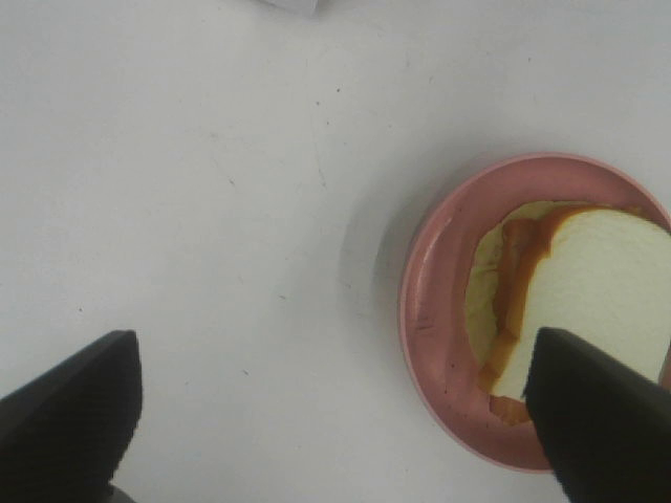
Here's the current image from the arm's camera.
Left or right: which way must the jaws travel to line up with the plate near 430,313?
=> right
how far away is the plate near 430,313 from the camera in this shot
Measure in centimetres.
=> around 35.4 cm
